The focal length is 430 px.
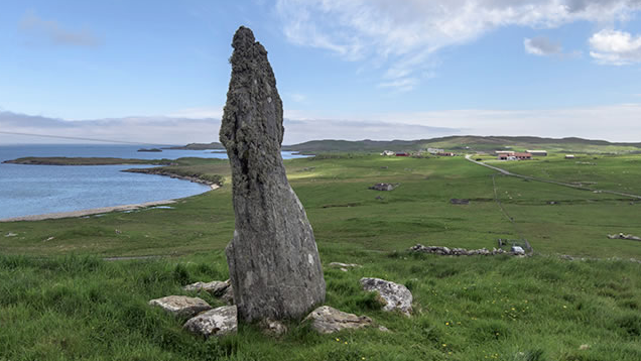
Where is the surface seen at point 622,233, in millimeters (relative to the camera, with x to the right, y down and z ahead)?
(31758, 5899, 48700)

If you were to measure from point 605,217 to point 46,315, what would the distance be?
225 feet

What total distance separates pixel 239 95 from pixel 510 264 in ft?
50.8

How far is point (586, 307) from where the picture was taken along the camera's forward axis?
14052mm

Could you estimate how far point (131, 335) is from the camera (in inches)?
334

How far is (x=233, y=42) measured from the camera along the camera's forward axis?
43.0 ft

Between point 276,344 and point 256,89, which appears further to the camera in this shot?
point 256,89

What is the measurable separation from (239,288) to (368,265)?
421 inches

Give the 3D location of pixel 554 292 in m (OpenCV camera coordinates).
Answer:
(8.07, 4.00, 15.59)

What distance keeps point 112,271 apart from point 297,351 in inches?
286

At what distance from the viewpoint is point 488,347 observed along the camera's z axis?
31.5 feet

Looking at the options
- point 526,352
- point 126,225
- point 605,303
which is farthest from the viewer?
point 126,225

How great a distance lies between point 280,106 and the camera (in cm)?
1366

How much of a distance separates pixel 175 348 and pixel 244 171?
5.13 metres

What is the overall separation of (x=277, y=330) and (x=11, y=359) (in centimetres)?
525

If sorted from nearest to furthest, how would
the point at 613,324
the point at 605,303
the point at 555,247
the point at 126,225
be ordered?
the point at 613,324, the point at 605,303, the point at 555,247, the point at 126,225

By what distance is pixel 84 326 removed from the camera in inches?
330

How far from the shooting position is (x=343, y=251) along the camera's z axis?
29.0 metres

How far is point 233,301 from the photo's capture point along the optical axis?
38.6 ft

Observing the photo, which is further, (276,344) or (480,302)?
(480,302)

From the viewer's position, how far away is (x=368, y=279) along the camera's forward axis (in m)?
13.6

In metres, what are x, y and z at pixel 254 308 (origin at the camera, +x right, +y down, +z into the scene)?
(-1.73, 3.27, 10.53)

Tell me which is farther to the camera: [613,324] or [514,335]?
[613,324]
